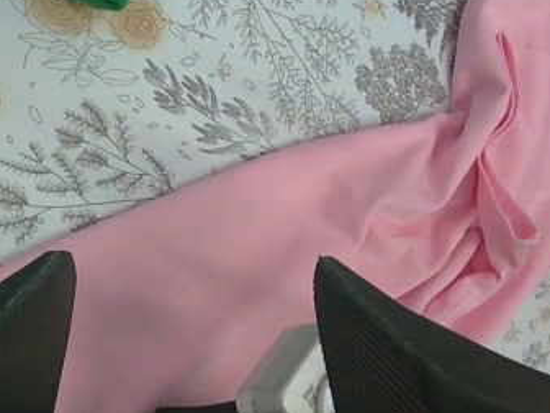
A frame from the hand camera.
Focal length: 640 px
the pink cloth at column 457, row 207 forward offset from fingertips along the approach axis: 0.185 meters.
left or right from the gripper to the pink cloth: Right.
